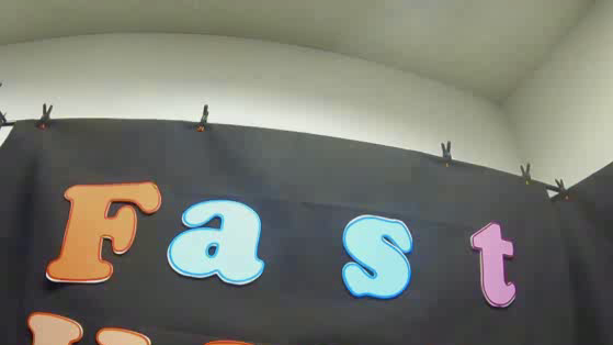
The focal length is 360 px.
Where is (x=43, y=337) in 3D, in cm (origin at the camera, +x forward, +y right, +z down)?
(51.8, -56.8, 38.0)

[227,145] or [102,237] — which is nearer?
[102,237]

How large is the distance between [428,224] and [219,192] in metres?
0.525

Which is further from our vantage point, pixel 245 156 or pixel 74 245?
pixel 245 156

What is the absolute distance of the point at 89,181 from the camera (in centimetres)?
79.1

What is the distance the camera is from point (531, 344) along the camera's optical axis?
24.80 inches

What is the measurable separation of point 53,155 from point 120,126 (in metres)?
0.222

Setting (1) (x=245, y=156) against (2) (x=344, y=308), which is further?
(1) (x=245, y=156)

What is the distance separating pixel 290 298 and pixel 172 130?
0.621 meters

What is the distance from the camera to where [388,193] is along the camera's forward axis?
2.927ft

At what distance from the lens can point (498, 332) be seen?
2.151 feet

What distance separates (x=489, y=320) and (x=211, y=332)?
0.640 m

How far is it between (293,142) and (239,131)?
0.159 metres

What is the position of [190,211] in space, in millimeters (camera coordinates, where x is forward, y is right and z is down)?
(801, -277, 101)

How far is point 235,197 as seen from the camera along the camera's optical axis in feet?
2.798

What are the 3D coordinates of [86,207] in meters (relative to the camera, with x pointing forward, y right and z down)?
(0.745, -0.542, 0.073)

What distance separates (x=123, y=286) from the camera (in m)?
0.645

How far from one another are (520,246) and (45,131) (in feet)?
4.655

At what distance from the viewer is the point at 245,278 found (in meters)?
0.715

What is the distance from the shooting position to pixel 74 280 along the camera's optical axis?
621 mm

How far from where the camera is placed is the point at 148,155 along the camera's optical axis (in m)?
0.883
